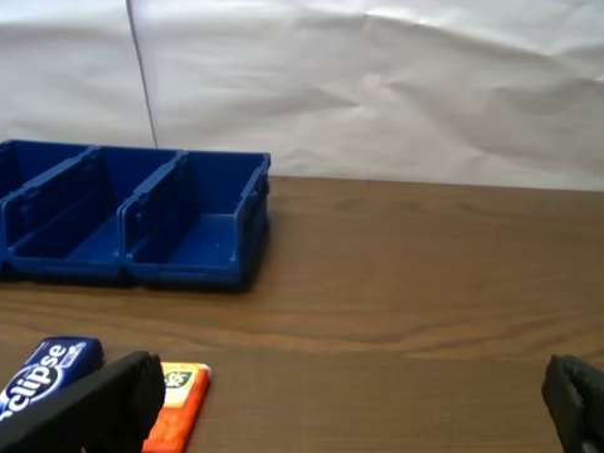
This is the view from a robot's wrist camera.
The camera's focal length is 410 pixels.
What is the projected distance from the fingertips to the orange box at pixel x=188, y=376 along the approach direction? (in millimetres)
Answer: Still 120mm.
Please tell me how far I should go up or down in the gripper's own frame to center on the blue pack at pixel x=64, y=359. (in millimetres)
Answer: Shift 129mm down.
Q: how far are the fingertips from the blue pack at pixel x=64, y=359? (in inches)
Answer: Distance is 10.4in.
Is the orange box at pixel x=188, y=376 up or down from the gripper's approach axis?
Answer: The gripper should go down.
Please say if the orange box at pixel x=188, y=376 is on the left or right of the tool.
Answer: Left.
